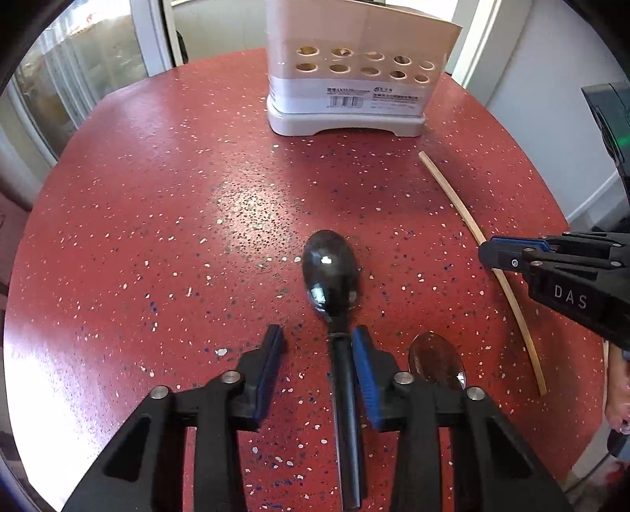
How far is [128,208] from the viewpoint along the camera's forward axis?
15.6cm

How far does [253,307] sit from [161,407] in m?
0.081

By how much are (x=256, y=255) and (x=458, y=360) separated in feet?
0.438

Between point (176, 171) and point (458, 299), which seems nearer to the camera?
point (458, 299)

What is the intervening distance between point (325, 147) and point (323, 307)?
13.7 centimetres

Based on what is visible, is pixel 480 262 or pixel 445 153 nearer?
pixel 480 262

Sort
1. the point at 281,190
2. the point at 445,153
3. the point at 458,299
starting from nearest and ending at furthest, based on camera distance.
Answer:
1. the point at 458,299
2. the point at 281,190
3. the point at 445,153

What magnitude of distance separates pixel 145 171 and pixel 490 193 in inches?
12.99

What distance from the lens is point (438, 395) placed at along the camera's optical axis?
0.069 metres

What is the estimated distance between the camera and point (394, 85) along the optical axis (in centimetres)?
14.9

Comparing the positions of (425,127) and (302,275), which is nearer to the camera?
(302,275)

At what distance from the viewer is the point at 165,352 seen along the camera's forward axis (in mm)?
118

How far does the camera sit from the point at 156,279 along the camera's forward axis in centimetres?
13.5

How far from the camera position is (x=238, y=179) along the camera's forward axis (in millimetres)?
169

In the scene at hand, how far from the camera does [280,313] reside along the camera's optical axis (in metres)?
0.133

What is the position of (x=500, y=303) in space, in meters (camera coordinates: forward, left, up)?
(0.142, -0.135, -0.025)

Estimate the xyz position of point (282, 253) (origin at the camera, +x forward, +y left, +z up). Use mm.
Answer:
(147, 22, 10)

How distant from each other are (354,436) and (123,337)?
0.151 m

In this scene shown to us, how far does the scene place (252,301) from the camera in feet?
0.440

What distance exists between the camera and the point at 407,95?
16.0cm

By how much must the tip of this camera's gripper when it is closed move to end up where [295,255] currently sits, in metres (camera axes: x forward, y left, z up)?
(0.016, 0.013, 0.043)

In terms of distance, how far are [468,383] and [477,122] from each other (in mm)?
338

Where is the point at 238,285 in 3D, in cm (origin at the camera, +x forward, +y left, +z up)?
(13.7, 4.7, -0.9)

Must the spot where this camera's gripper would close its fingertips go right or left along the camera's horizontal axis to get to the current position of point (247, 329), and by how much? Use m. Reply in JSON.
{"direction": "left", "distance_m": 0.039}

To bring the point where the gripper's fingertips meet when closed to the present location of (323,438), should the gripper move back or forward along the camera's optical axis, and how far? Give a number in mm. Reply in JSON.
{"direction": "back", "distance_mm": 24}

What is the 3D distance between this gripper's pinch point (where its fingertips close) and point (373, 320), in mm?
32

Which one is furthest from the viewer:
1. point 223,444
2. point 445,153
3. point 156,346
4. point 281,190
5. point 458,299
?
point 445,153
